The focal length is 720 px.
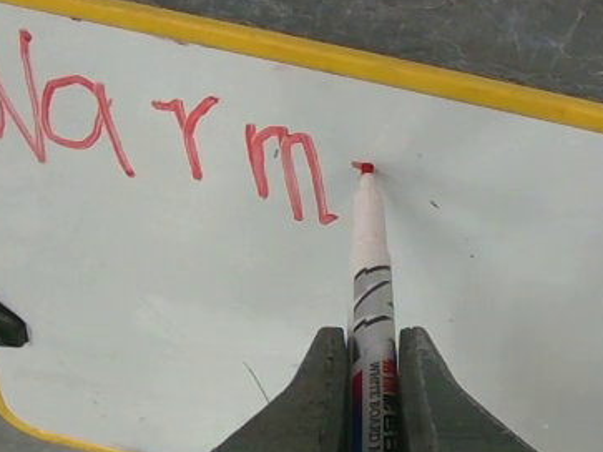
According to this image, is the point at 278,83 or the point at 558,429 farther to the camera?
the point at 558,429

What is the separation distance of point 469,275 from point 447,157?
0.133 feet

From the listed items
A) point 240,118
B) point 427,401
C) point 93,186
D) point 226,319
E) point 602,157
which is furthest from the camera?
point 226,319

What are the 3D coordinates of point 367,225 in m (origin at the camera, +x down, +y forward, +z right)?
(0.000, 0.163, 0.016)

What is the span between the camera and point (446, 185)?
188 millimetres

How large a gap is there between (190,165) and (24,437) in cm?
21.0

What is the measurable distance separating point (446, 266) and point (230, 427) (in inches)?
5.01

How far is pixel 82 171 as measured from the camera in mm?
221

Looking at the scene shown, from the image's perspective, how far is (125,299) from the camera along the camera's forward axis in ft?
0.833

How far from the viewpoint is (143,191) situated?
0.219 meters

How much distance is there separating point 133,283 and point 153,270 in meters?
0.011

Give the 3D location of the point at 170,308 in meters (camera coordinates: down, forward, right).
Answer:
(0.028, 0.250, -0.044)

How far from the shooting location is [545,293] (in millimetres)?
201

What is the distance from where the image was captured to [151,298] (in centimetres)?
24.9

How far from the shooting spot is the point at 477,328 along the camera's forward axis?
21.7cm

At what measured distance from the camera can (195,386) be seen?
0.902 feet

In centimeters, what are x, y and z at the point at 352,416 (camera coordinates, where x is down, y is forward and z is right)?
(2.5, 9.4, 0.7)

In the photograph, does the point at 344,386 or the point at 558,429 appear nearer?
the point at 344,386

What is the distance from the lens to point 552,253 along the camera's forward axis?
0.192m

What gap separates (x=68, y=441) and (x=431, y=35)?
0.254 meters

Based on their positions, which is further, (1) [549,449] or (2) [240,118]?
(1) [549,449]

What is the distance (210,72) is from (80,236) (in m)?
0.082

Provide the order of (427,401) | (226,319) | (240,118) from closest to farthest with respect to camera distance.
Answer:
(427,401), (240,118), (226,319)
